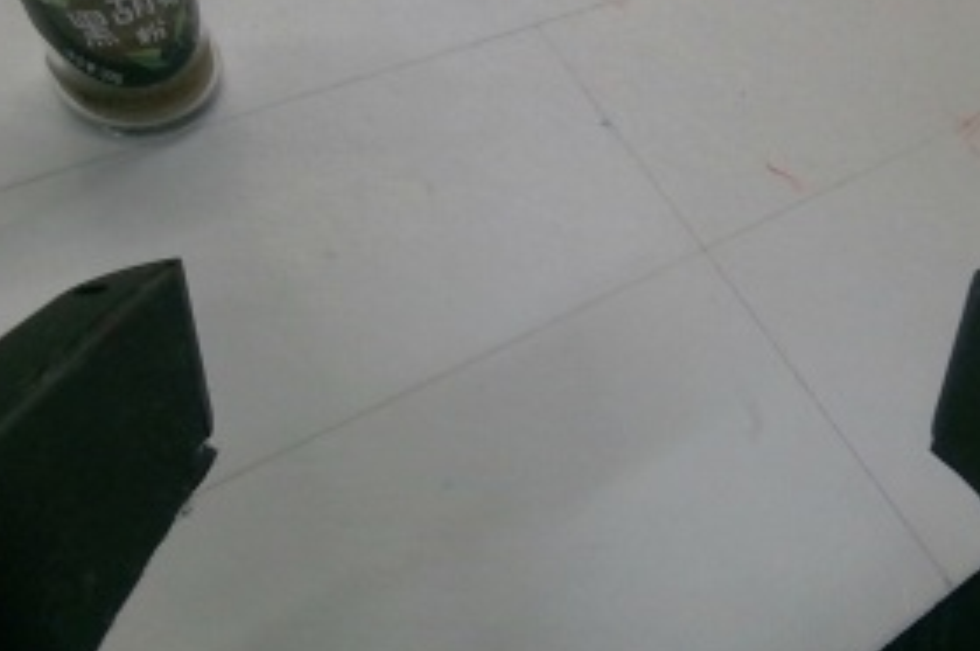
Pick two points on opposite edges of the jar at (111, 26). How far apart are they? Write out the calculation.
Physical size ≈ 3.4 cm
Opposite edges: (50, 46), (197, 0)
Size in pixels = √((197 − 50)² + (46 − 0)²) = 154 px
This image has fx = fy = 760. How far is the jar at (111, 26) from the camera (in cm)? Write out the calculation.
Depth = focal length × physical size ÷ size in pixels = 760 × 3.4 ÷ 154 = 16.8 cm
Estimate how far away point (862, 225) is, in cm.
23.0
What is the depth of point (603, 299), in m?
0.203
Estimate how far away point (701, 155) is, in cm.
23.0
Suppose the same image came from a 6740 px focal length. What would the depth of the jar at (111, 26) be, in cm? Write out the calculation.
Depth = focal length × physical size ÷ size in pixels = 6740 × 3.4 ÷ 154 = 148.8 cm
